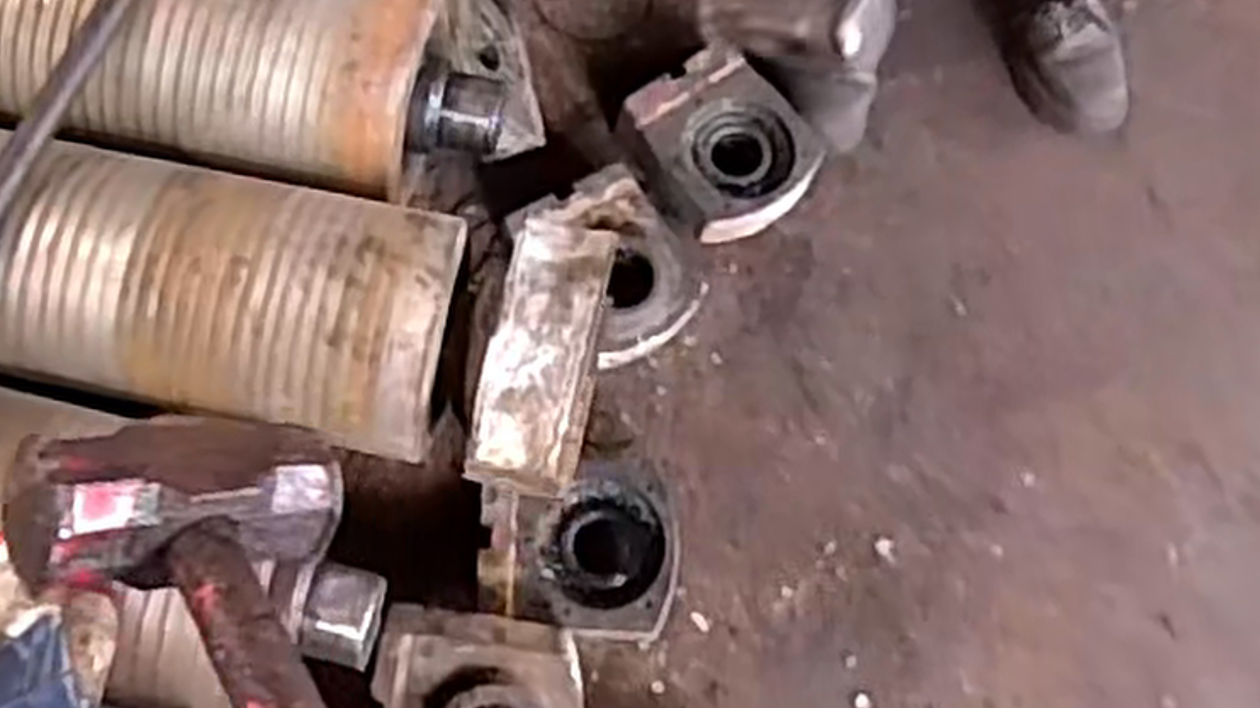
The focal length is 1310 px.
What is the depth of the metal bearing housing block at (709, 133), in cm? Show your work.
Edges: (667, 74), (769, 227)
Real span: about 18.9 cm
Apparent span = sqrt((769 - 667)^2 + (227 - 74)^2) = 184 px
Distance from the camera = focal length * real span / apparent span = 1310 * 18.9 / 184 = 134.6 cm
